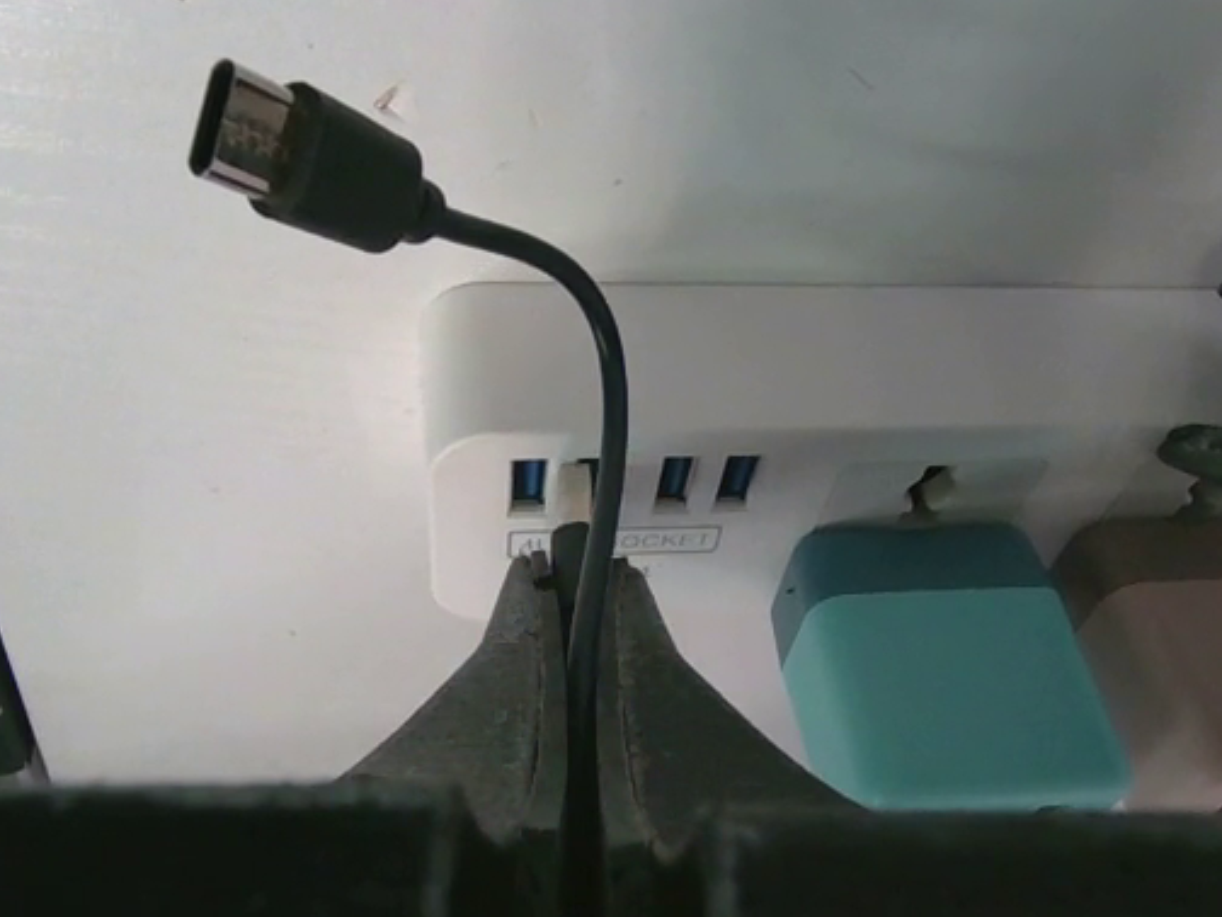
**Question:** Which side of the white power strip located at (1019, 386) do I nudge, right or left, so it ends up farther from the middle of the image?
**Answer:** left

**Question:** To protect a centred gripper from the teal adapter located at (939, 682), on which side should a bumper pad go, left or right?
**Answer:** right

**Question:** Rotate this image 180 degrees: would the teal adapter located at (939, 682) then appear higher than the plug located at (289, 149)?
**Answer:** yes

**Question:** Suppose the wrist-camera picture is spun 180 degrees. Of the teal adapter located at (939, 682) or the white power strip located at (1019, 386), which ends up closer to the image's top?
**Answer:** the teal adapter

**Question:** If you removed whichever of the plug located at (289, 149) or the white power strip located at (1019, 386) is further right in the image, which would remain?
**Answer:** the plug

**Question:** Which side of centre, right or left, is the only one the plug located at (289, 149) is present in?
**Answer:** left

